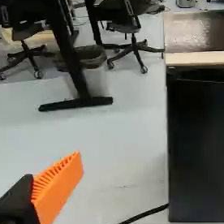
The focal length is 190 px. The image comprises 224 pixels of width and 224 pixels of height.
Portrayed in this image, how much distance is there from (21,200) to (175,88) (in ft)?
1.07

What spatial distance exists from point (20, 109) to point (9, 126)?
187 mm

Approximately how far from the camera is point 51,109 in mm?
1601

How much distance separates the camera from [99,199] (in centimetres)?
97.6

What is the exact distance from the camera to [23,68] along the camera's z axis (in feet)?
7.36

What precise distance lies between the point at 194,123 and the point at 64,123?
3.799 ft

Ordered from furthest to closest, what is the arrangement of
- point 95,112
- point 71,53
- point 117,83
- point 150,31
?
point 150,31 > point 117,83 > point 95,112 > point 71,53

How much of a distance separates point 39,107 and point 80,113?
1.093ft

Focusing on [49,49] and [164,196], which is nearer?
[164,196]

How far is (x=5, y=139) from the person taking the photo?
1.44m

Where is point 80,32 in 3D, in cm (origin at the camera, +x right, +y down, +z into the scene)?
(-43.0, -115.0, 301.4)

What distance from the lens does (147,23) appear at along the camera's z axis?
288.7cm

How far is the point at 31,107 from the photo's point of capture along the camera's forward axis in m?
1.67

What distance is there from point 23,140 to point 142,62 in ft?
3.80

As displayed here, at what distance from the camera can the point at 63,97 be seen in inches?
67.35

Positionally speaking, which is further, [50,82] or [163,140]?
[50,82]

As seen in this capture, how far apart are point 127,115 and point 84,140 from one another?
1.098ft

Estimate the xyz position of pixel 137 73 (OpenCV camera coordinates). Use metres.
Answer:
(0.246, -0.364, 1.842)

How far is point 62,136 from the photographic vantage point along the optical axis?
1360 mm

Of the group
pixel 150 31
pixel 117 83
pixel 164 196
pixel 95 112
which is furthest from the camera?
pixel 150 31

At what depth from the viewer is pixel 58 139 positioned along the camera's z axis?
135.0 centimetres

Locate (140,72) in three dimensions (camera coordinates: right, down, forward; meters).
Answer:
(0.271, -0.374, 1.847)

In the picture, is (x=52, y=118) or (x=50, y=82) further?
(x=50, y=82)
